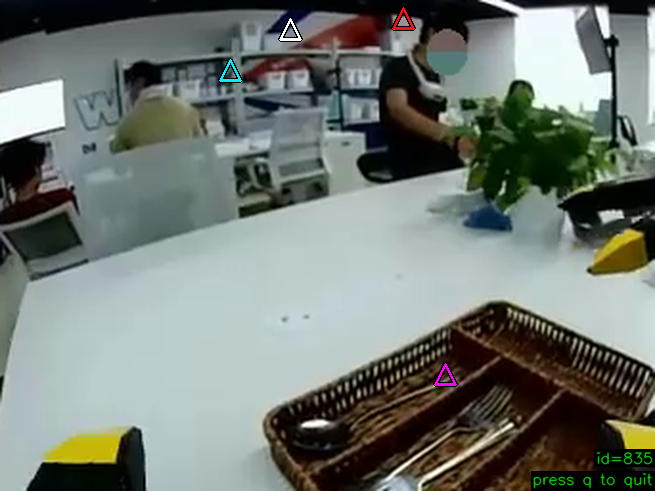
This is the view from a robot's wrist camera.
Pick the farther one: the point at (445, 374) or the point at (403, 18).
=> the point at (403, 18)
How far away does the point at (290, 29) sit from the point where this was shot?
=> approx. 461.4cm
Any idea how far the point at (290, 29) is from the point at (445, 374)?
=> approx. 511.0cm
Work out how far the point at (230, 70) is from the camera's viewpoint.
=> approx. 439.6cm
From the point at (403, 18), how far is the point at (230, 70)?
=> approx. 264.8cm
